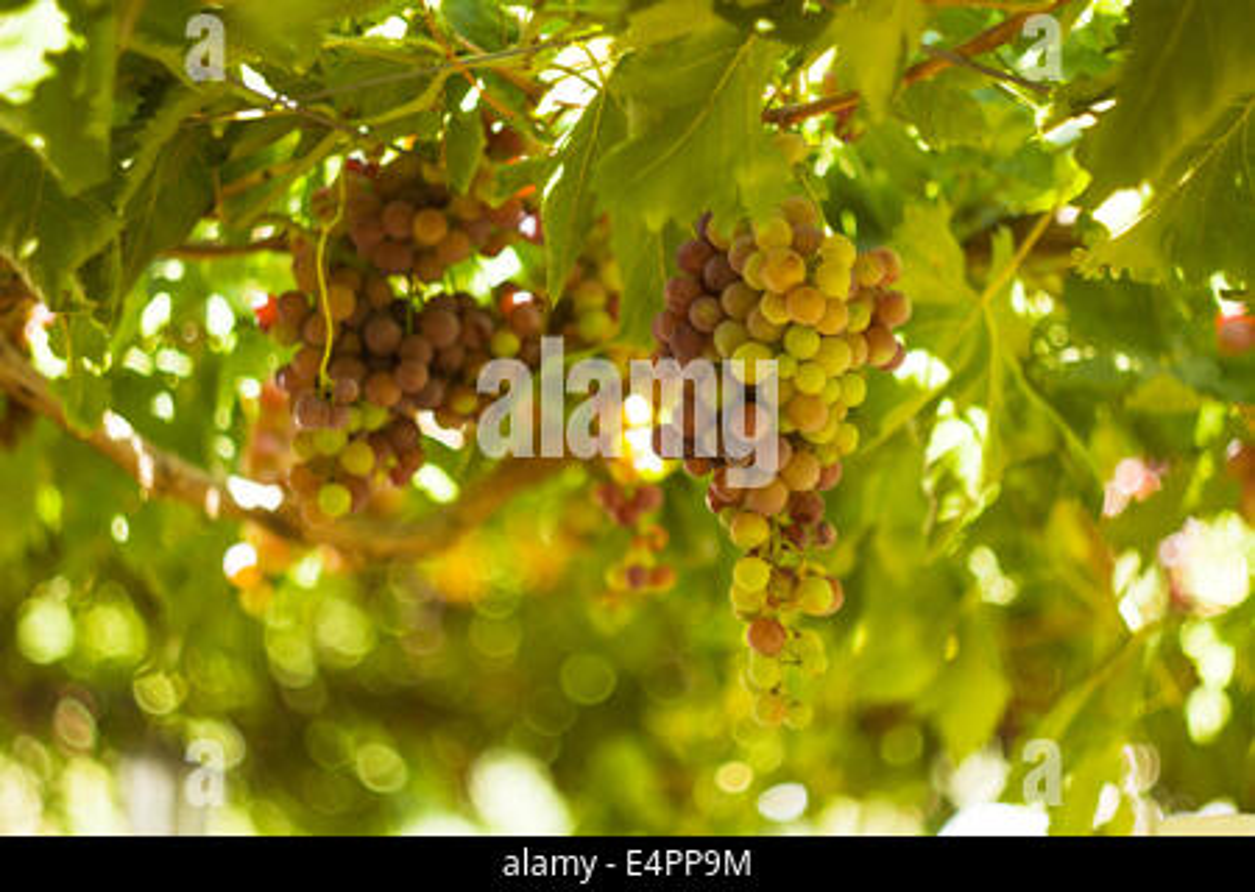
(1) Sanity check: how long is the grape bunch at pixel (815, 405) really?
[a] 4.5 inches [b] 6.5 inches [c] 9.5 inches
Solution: c
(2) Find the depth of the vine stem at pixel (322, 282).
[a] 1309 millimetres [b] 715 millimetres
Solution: a
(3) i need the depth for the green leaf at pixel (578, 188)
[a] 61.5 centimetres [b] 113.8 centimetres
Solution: b
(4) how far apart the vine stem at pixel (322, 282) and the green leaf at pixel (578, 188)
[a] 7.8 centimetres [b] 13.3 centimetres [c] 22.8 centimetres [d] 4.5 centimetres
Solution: c
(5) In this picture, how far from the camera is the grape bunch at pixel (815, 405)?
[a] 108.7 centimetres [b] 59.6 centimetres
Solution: a
